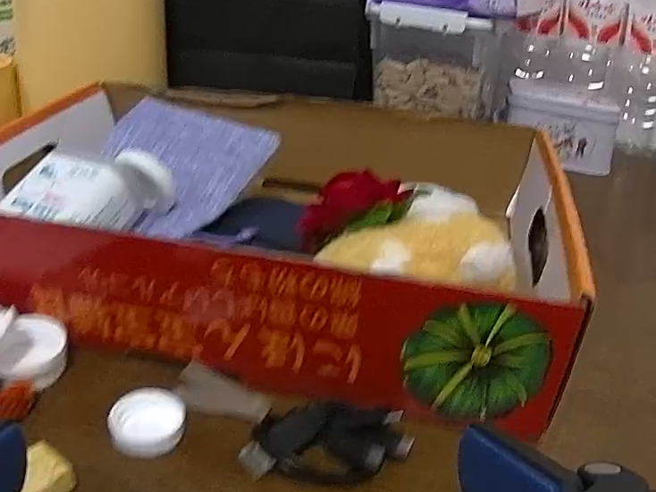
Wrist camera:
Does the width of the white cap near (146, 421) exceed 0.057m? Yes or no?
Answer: No.
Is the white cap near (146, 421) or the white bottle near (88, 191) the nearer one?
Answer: The white cap.
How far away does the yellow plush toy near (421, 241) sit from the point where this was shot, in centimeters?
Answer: About 29.8cm.
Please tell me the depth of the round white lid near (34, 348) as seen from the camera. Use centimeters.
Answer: About 28.8cm.
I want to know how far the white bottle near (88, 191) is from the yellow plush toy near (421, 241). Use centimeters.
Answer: About 16.6cm.
